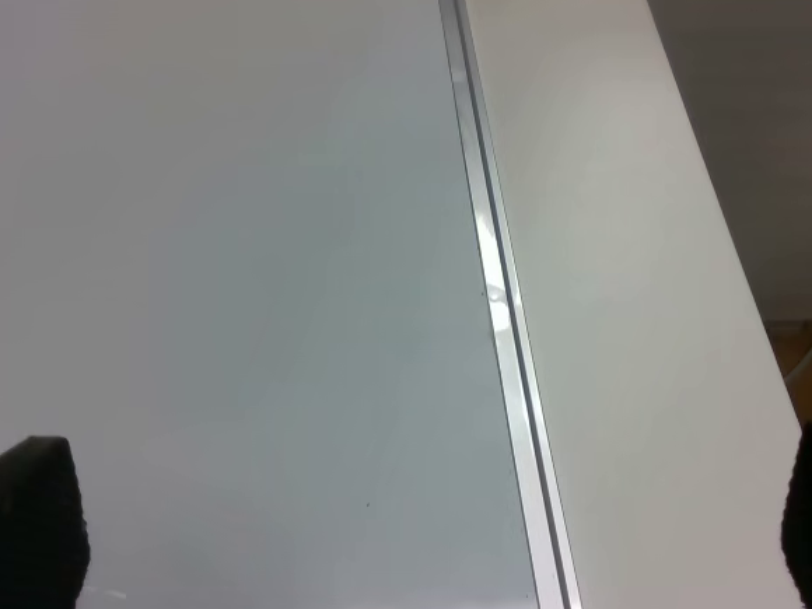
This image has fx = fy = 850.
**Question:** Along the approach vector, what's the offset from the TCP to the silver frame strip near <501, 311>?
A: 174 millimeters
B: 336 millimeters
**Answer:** B

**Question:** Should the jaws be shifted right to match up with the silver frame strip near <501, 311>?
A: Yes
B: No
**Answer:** A

